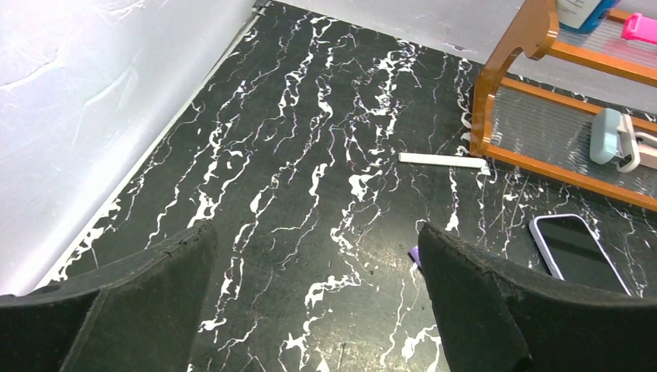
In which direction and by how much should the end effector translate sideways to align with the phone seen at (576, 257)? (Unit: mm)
Right 303 mm.

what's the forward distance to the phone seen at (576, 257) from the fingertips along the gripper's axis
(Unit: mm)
Approximately 107 mm.

